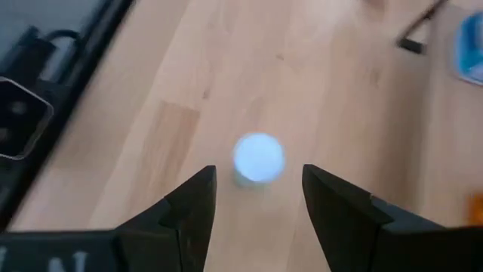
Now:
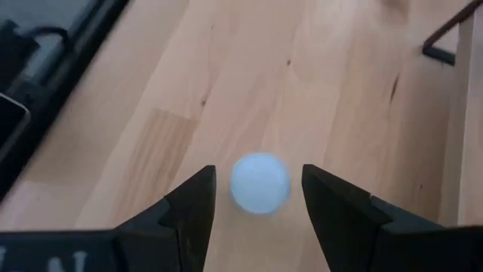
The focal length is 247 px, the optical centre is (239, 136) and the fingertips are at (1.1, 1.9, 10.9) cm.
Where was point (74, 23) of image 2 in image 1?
[83, 25]
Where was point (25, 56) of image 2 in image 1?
[44, 57]
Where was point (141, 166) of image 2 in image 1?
[153, 154]
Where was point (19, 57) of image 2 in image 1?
[39, 59]
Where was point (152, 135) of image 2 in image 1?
[161, 126]
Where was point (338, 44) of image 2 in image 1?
[323, 38]
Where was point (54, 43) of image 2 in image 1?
[68, 45]
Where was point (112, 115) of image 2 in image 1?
[123, 108]
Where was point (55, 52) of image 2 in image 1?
[69, 53]
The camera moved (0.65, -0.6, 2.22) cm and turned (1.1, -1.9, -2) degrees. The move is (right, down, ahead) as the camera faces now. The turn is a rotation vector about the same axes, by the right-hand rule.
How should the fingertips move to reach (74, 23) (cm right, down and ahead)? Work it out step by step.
In image 1: (83, 25)
Lens distortion: small
With the camera's turn undone = (83, 25) rotated by (-1.1, 1.9, 2) degrees = (99, 28)
Disparity in x = 99 - 74 = 25 px
Pixels from centre = 99 - 239 = -140 px
Depth = (focal length * move right - pixels from centre * move ahead) / disparity = (247 * 0.65 - (-140) * 2.22) / 25 = (160.55 - (-310.8)) / 25 = 471.35 / 25 = 18.9 cm
Right of the camera ≈ -12.8 cm
Down from the camera ≈ -8.8 cm
Offset = (right, down, depth) - fingertips = (-12.8, -8.8, 18.9) - (1.1, 1.9, 10.9) = (-13.9, -10.7, 8.0) cm
Would closing now pinch that exact spot? no
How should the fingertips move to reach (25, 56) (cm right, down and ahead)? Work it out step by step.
In image 1: (44, 57)
Lens distortion: small
With the camera's turn undone = (44, 57) rotated by (-1.1, 1.9, 2) degrees = (61, 58)
Disparity in x = 61 - 25 = 36 px
Pixels from centre = 61 - 239 = -178 px
Depth = (focal length * move right - pixels from centre * move ahead) / disparity = (247 * 0.65 - (-178) * 2.22) / 36 = (160.55 - (-395.16)) / 36 = 555.71 / 36 = 15.4 cm
Right of the camera ≈ -13.5 cm
Down from the camera ≈ -5.1 cm
Offset = (right, down, depth) - fingertips = (-13.5, -5.1, 15.4) - (1.1, 1.9, 10.9) = (-14.6, -7.0, 4.5) cm
Would closing now pinch that exact spot? no
